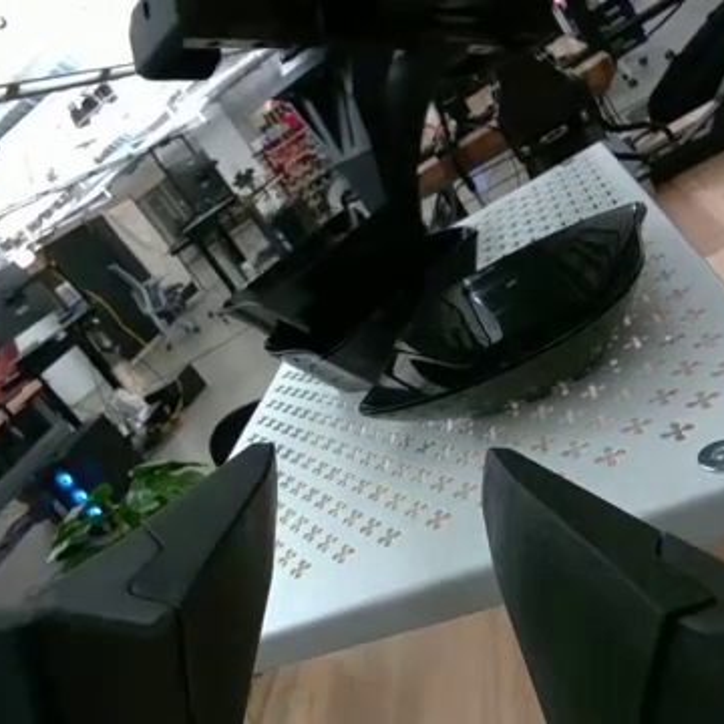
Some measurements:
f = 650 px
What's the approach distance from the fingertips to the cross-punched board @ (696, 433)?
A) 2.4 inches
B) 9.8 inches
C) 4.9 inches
A)
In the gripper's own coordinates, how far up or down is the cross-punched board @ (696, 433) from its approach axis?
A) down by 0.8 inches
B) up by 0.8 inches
A)
